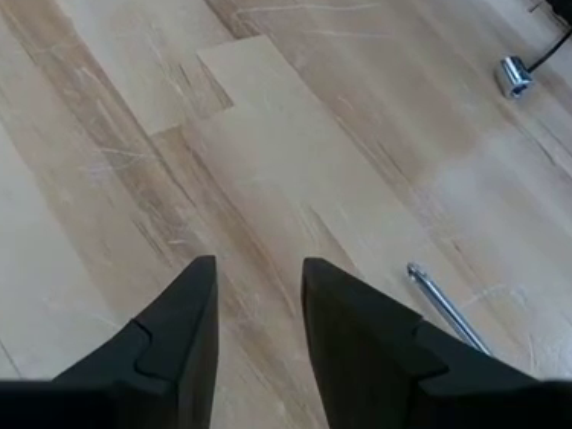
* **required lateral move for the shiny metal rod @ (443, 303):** right
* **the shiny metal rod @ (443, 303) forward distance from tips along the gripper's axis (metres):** 0.069
